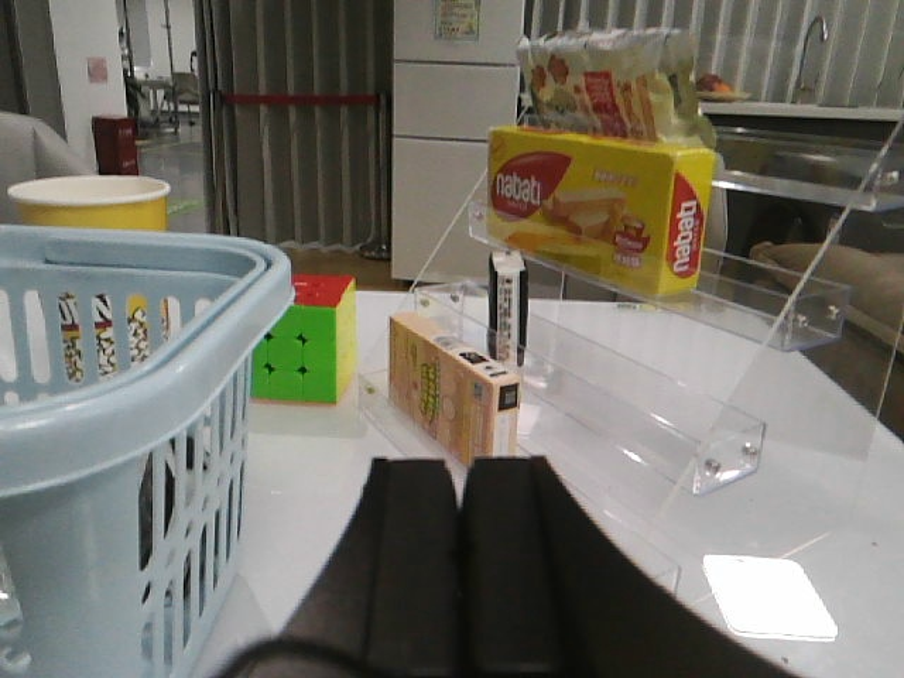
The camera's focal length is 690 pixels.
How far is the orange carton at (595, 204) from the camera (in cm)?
47.0
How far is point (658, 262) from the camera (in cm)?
44.7
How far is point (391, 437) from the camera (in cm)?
56.5
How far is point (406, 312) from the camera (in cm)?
59.0
